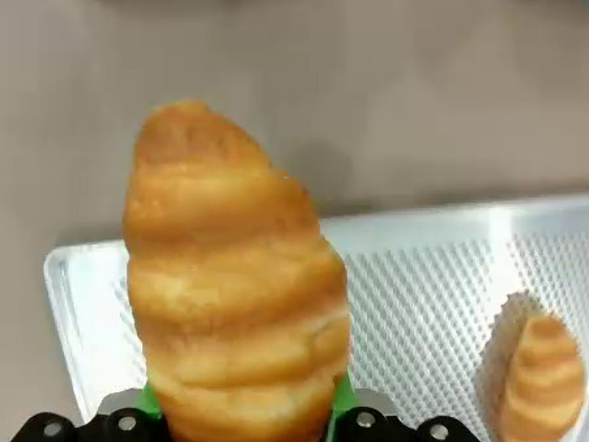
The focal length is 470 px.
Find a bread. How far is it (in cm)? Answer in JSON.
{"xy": [237, 277], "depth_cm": 9.4}
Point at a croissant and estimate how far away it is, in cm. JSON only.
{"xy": [543, 391], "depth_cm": 25.8}
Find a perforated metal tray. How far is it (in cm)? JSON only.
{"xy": [443, 277], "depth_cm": 27.3}
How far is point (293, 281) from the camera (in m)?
0.10
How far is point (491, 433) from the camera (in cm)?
31.4
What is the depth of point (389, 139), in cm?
25.1
